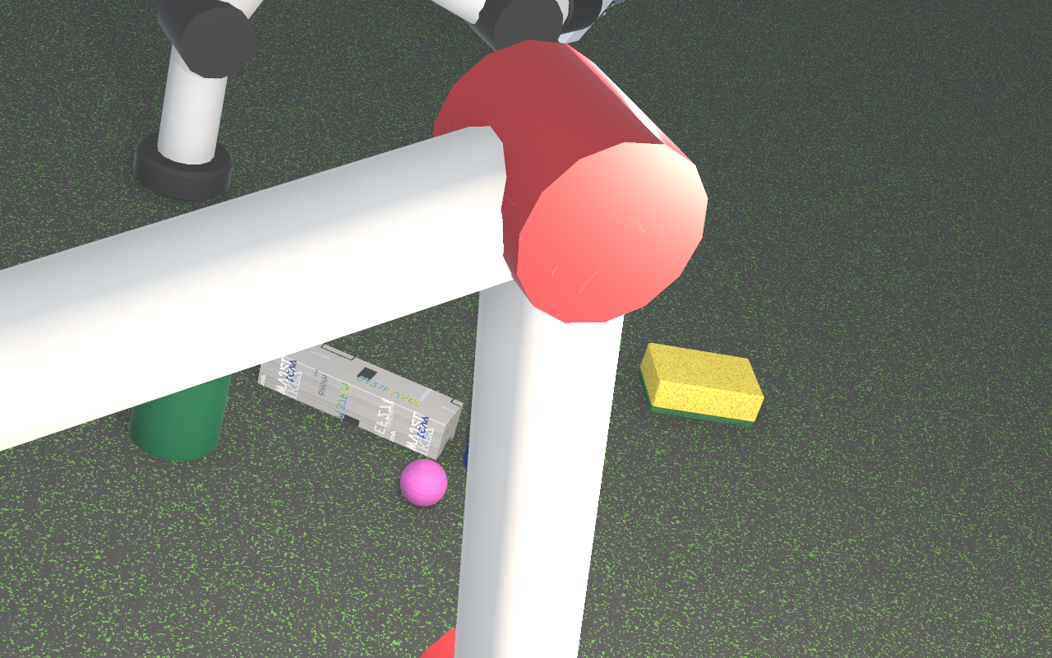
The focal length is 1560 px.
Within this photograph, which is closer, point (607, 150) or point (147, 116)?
point (607, 150)

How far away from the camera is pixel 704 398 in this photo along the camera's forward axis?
1533mm

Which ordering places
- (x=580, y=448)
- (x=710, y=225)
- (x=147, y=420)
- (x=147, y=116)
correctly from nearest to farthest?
(x=580, y=448) < (x=147, y=420) < (x=147, y=116) < (x=710, y=225)

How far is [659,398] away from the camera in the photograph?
152.7cm

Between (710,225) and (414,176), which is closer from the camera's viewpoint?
(414,176)

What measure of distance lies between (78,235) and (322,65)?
0.594m

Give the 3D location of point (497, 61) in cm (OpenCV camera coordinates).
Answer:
(-1.2, -11.5, 67.2)

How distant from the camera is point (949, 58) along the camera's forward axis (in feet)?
9.147

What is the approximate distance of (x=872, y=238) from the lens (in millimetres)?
2032

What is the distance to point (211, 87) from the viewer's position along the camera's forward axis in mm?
1610

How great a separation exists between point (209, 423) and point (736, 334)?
2.170 ft

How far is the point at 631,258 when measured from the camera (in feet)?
2.133

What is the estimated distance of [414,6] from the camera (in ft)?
7.615

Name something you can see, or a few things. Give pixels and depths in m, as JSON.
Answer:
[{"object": "box", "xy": [366, 397], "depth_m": 1.373}, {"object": "sponge", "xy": [700, 385], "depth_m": 1.529}]

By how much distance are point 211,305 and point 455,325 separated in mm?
980

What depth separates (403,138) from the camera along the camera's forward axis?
6.307 feet

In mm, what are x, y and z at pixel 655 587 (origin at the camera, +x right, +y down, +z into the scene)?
(108, 217, 1306)

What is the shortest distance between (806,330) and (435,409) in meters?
0.564
